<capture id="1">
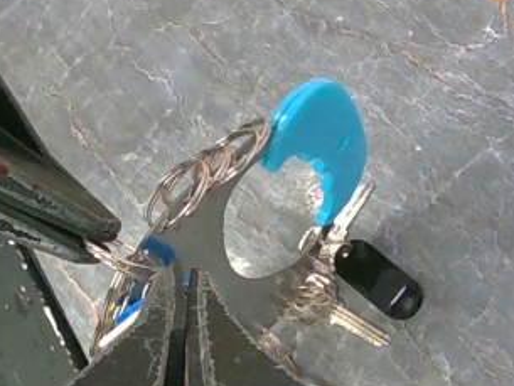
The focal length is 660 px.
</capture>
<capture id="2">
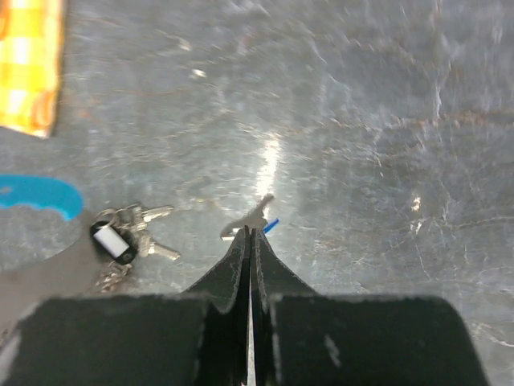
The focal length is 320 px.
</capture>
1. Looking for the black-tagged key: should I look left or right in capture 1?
right
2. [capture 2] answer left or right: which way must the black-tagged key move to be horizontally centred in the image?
right
